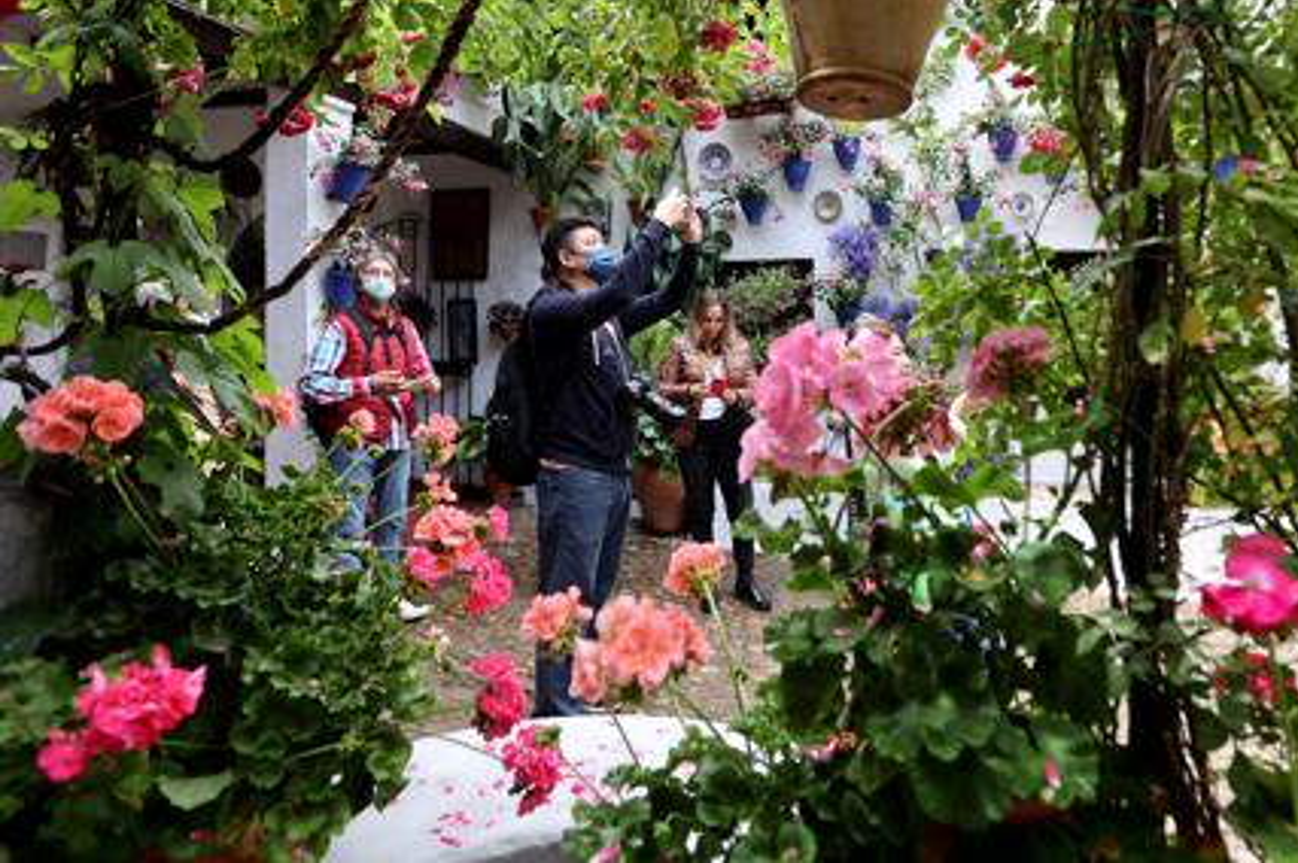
How long does the man in black jacket near [594, 405] measure from end to end in cm? I make the man in black jacket near [594, 405] about 185 cm.
Estimate depth: the black backpack near [512, 414]. Answer in cm. The camera is 415 cm from the black backpack near [512, 414].
Now find how far the black backpack near [512, 414] is from the dark trousers near [576, 560]. Answer in cm. About 54 cm, straight-line.
